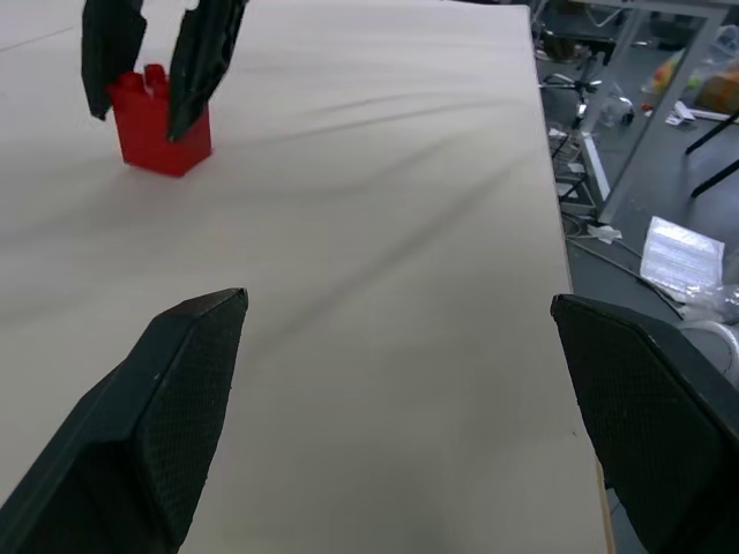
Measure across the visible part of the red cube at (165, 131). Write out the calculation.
Actual size ≈ 5.1 cm
Endpoints: (151, 65), (175, 177)
Size in pixels = sqrt((175 - 151)^2 + (177 - 65)^2) = 115 px
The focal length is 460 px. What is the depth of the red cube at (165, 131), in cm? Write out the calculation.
Distance from the camera = focal length * actual size / size in pixels = 460 * 5.1 / 115 = 20.4 cm
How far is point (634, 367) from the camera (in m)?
0.072
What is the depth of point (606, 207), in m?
1.444
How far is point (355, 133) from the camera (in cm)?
27.6
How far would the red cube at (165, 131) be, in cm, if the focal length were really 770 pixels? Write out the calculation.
Distance from the camera = focal length * actual size / size in pixels = 770 * 5.1 / 115 = 34.1 cm
